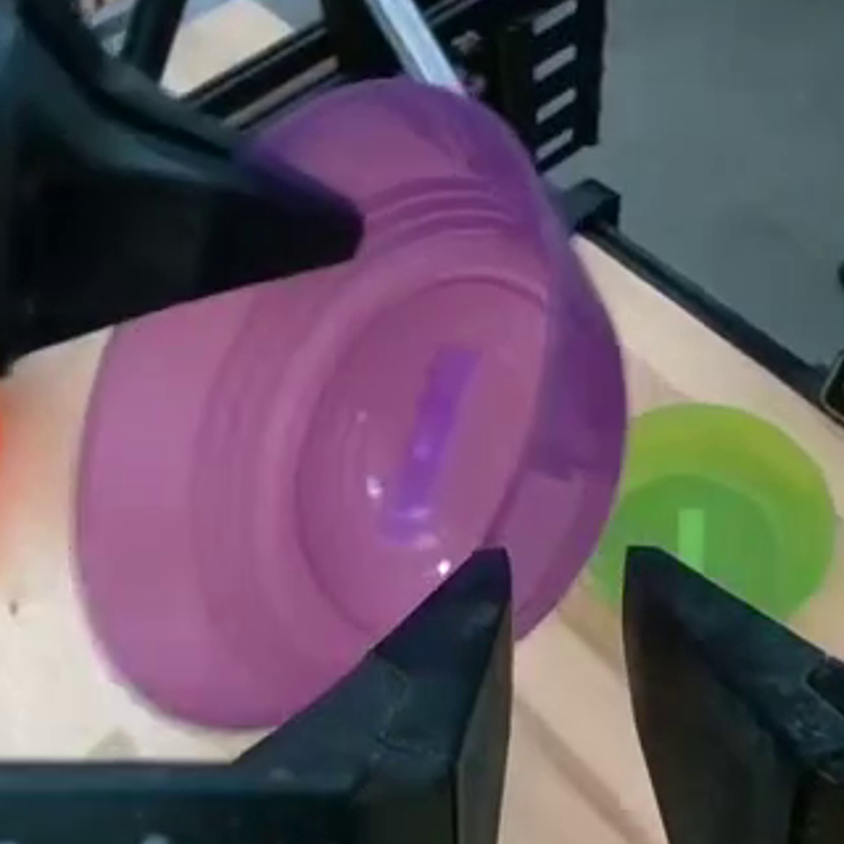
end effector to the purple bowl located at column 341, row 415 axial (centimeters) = 9
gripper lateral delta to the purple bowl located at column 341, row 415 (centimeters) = left: 5
